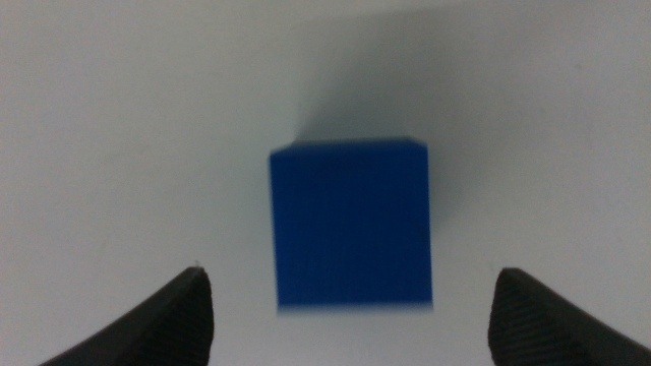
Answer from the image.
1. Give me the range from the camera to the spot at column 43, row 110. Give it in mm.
200 mm
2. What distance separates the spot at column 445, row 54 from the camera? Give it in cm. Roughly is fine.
18 cm
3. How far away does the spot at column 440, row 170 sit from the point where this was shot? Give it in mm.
190 mm
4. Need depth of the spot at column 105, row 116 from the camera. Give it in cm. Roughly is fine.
20 cm
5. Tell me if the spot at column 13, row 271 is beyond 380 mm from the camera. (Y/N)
N
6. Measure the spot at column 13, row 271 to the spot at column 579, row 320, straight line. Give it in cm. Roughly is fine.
23 cm
